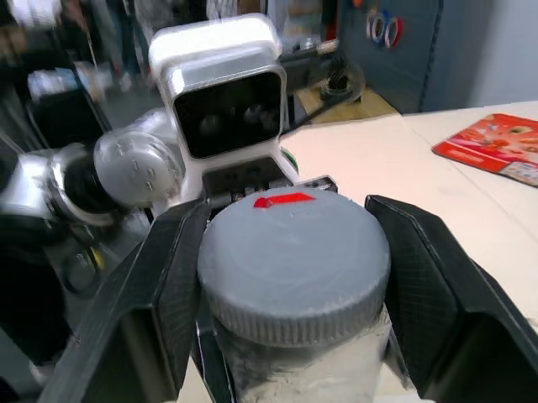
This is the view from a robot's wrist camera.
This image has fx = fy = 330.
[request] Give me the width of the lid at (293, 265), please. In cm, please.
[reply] That'd be about 4.4 centimeters.
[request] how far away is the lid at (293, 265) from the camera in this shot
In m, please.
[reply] It's roughly 0.075 meters from the lens.
